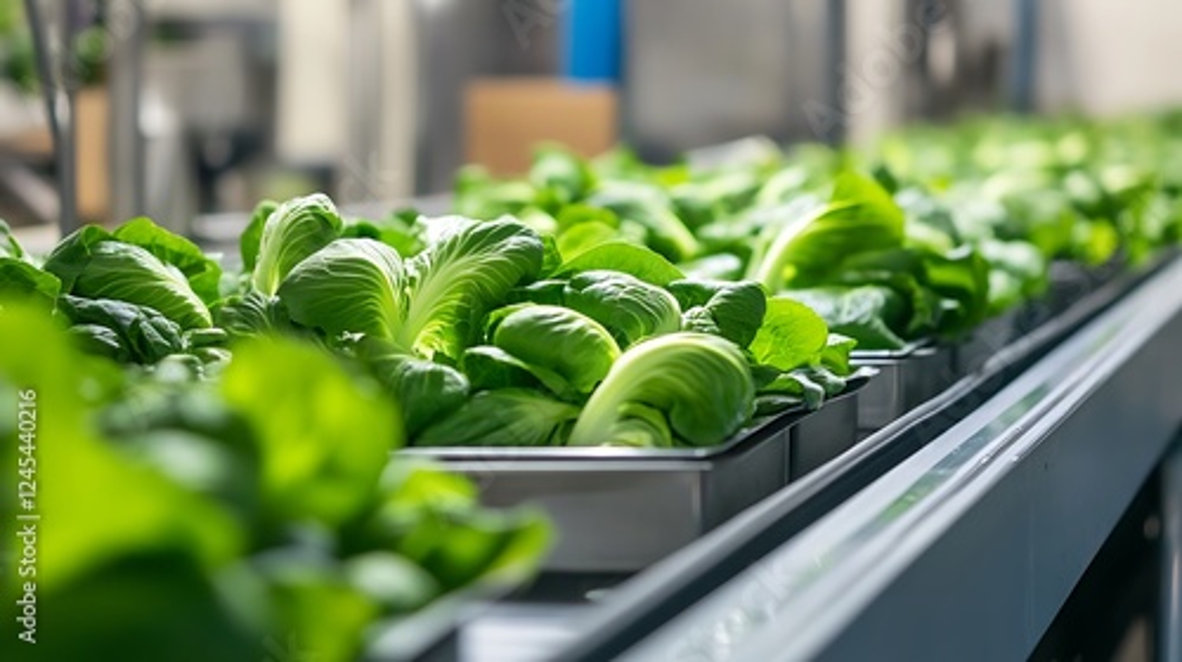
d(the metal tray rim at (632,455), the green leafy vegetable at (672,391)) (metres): 0.1
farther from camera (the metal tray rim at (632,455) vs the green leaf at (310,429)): metal tray rim
